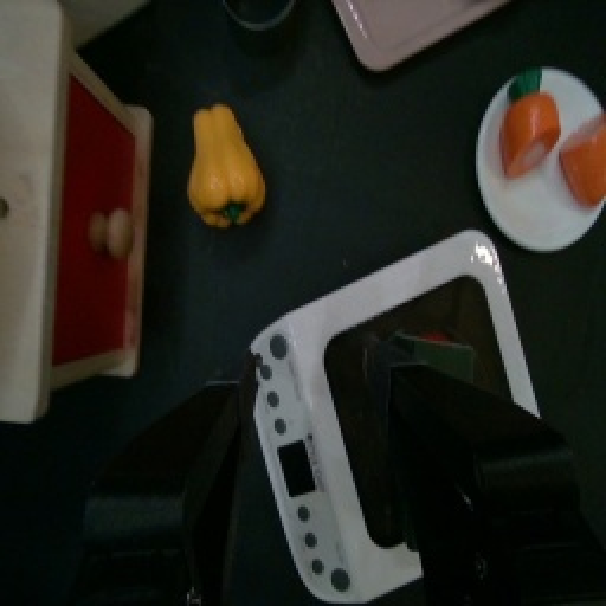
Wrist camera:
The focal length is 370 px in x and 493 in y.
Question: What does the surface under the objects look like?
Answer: It's a plain, dark surface that looks nearly black.

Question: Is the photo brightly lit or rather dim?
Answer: The photo is rather dim, with large areas in shadow.

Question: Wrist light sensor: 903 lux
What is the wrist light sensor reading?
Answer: 903 lux

Question: Tell me whether point x=27, y=192 is closer to the camera than the carrot located at x=529, y=121.
Answer: yes

Question: Which is farther away in this picture, point x=29, y=55 or the small white plate located at x=533, y=211?
Answer: the small white plate located at x=533, y=211

Question: Tell me the distance between the camera and the yellow pepper located at x=221, y=164. Measure in centimeters. No need to be exact. Don't use digits.
Answer: twenty-four centimetres

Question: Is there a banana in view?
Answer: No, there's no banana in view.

